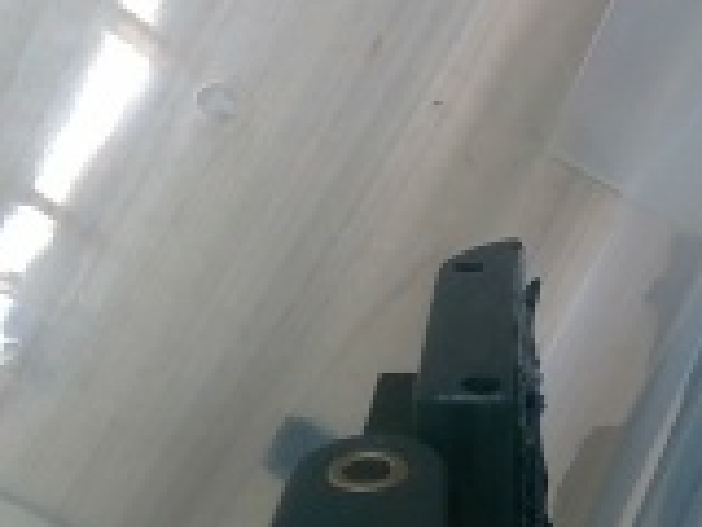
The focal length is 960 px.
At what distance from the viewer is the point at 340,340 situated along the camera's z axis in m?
0.164

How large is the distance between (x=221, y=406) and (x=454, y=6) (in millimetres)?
81

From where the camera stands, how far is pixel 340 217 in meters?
0.168

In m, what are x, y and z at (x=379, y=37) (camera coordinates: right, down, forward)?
(0.006, -0.040, 0.173)

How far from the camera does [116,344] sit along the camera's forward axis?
0.167 metres

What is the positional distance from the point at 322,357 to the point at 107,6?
0.233ft

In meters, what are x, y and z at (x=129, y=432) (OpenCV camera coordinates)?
(-0.035, 0.028, 0.164)

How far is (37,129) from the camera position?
17.5 centimetres

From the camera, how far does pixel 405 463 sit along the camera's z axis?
7.7cm

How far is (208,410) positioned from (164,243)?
29mm

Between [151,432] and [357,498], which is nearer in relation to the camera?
[357,498]

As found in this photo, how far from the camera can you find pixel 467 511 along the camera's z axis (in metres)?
0.082

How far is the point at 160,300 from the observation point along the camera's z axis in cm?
16.8

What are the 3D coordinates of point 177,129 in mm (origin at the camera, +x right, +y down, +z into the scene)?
(-28, -22, 173)

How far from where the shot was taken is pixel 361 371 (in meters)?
0.163

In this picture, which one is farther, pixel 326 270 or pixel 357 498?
pixel 326 270

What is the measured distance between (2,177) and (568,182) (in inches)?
3.75

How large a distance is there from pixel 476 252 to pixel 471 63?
0.066 metres

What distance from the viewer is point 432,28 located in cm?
17.3

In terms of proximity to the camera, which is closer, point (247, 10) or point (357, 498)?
point (357, 498)

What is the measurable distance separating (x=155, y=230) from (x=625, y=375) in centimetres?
8.3
